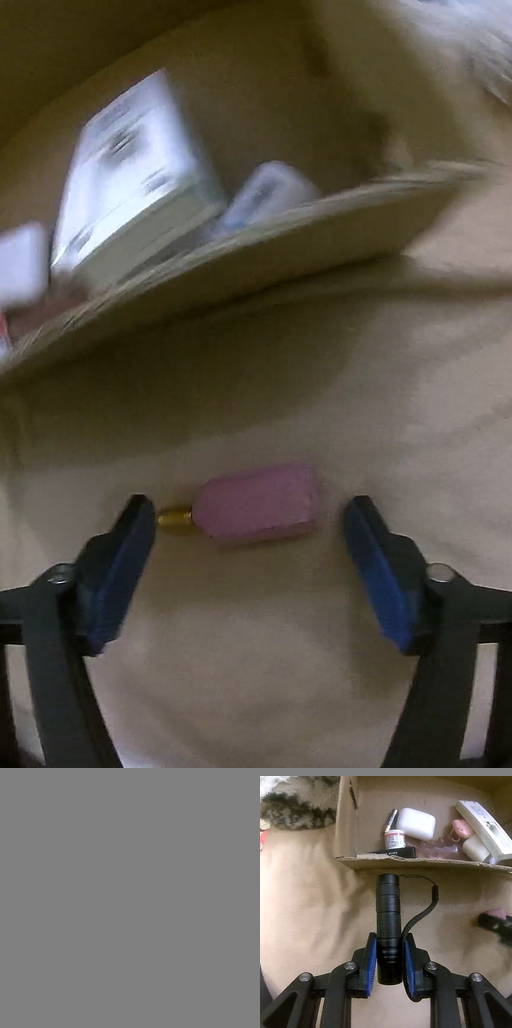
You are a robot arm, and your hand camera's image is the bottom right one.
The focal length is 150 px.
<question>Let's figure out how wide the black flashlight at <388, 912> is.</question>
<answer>About 1.9 cm.</answer>
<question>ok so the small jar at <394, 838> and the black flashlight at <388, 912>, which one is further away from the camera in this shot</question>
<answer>The small jar.</answer>
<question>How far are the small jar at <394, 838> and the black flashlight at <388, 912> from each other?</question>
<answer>About 10.2 cm.</answer>
